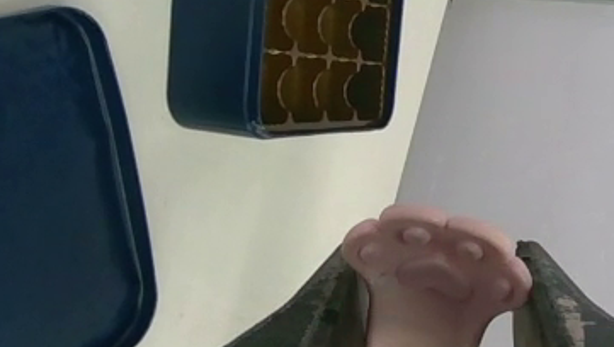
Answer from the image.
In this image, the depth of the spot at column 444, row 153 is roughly 83.1cm.
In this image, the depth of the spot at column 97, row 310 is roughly 41.1cm.
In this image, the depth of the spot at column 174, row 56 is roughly 42.9cm.
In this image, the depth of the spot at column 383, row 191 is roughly 71.2cm.
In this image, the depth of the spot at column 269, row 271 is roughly 55.6cm.
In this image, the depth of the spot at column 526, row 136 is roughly 79.4cm.
